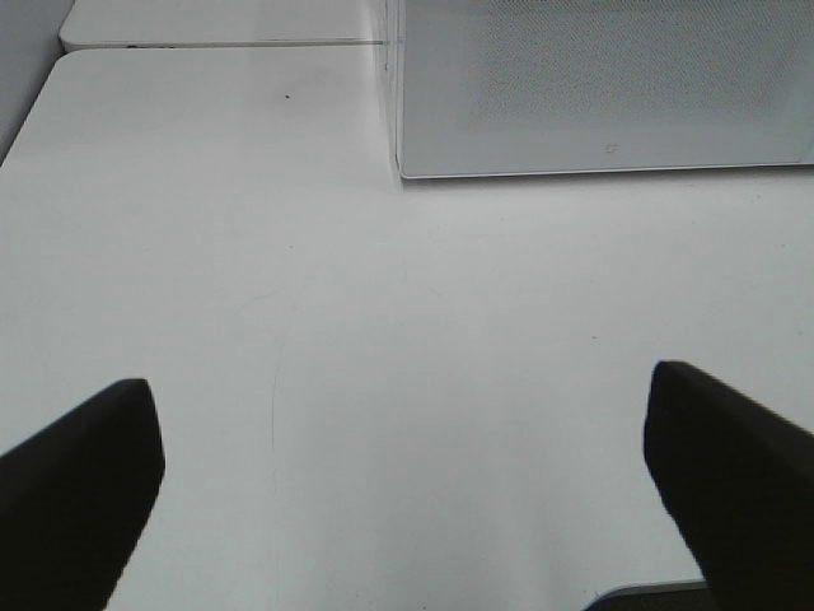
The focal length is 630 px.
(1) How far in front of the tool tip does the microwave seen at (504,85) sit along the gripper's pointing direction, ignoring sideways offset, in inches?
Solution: 15.7 in
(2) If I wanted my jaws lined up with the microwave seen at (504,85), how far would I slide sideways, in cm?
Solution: 8.2 cm right
